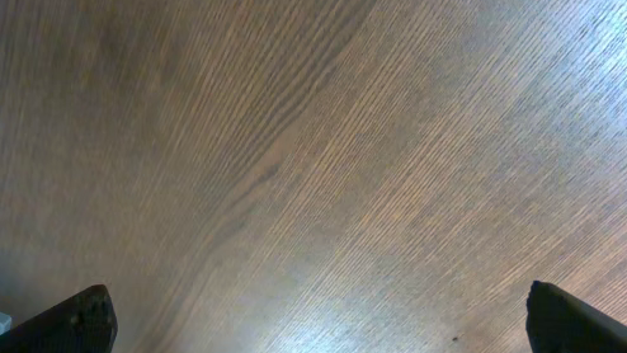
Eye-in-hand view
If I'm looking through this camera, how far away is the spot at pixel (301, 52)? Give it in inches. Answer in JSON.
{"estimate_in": 9.4}
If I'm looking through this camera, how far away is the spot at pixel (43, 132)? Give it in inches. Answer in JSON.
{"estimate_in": 11.2}
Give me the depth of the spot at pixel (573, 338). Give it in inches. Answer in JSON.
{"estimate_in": 3.0}
